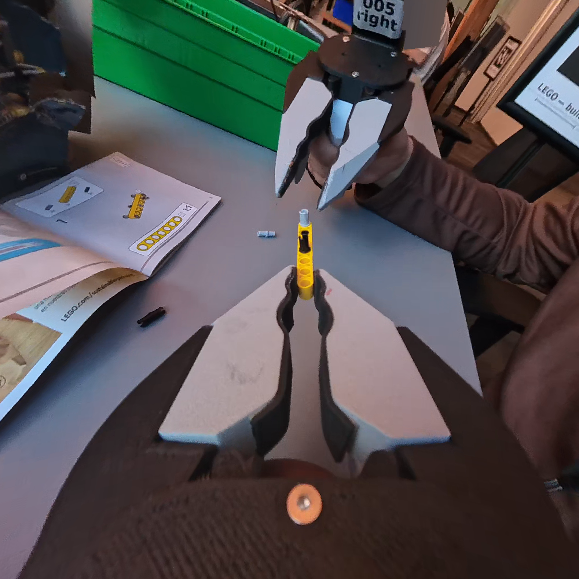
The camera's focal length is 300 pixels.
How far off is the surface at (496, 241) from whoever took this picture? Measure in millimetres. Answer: approx. 368 millimetres
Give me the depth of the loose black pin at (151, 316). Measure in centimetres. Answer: approx. 18.2 centimetres
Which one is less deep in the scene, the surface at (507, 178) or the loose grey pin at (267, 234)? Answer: the loose grey pin at (267, 234)
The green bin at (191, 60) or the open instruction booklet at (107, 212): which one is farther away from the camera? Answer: the green bin
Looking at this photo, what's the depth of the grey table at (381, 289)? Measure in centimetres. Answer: approx. 28.2 centimetres
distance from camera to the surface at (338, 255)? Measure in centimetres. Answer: approx. 29.4 centimetres
